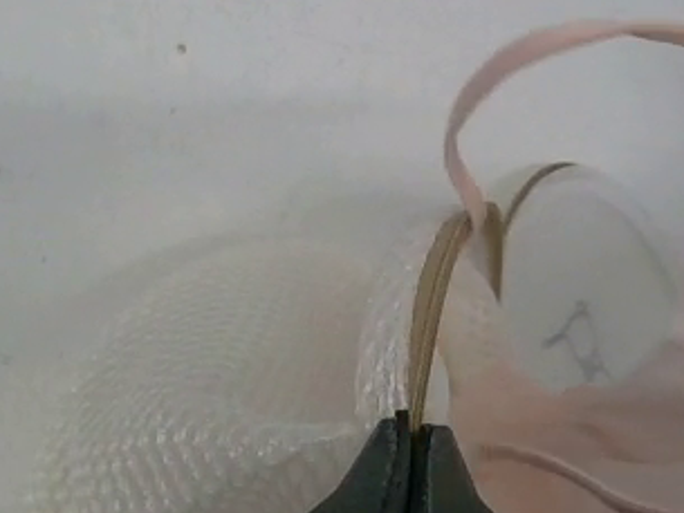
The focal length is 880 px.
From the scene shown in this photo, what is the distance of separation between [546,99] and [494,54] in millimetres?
36

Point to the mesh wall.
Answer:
[200,408]

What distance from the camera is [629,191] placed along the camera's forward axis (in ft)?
1.364

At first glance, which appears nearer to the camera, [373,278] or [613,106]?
[373,278]

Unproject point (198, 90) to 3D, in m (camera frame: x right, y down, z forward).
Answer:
(-0.047, -0.055, 0.309)

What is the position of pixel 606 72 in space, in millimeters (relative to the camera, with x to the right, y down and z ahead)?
(130, -90, 427)

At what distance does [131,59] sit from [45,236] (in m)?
0.067

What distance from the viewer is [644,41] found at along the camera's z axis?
1.476 feet

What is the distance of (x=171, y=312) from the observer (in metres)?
0.282

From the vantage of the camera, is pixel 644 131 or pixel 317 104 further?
pixel 644 131

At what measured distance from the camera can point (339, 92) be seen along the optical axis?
33.9 cm

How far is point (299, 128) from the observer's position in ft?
1.071

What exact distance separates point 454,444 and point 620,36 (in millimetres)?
353

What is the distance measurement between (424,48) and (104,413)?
197 millimetres

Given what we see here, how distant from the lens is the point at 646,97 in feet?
1.445

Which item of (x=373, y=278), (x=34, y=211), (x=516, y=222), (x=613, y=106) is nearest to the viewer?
(x=34, y=211)

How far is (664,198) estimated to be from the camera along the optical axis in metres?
0.428

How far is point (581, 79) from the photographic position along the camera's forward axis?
0.416m
